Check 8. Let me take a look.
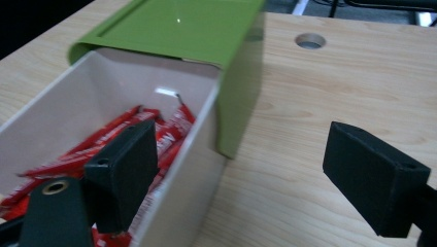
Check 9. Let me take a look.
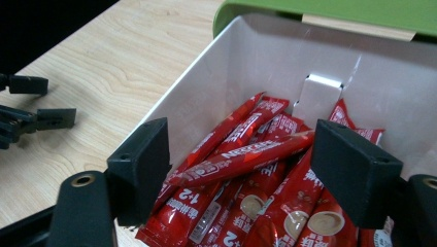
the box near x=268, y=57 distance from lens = 166 mm
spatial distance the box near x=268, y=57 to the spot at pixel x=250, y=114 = 45 mm
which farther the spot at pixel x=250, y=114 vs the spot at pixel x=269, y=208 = the spot at pixel x=250, y=114
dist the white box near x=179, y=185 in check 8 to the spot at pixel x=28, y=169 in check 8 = 130 mm
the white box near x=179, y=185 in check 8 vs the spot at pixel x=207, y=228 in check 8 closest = the white box near x=179, y=185 in check 8
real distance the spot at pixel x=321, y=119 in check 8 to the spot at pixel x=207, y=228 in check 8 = 181 mm
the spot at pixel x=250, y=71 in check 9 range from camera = 181 mm
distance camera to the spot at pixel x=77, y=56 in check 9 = 362 mm
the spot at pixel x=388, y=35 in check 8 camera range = 365 mm
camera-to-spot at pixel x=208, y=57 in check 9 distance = 138 mm
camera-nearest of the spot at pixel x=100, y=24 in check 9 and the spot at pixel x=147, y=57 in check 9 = the spot at pixel x=147, y=57 in check 9
